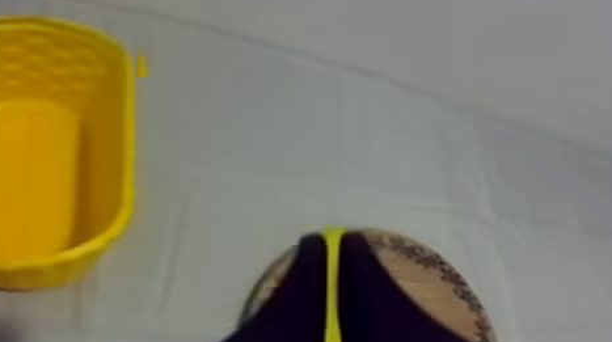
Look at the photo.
Give me the range from the camera to point (468, 304). Answer in centimeters. Round it.
60 centimeters
What's the front-to-back distance from point (148, 161) to point (418, 101), relative to the camera? Answer in centimeters. Round it.
26 centimeters
Q: distance between point (270, 109) and point (541, 100)? Answer in centimeters. Round it.
50 centimeters
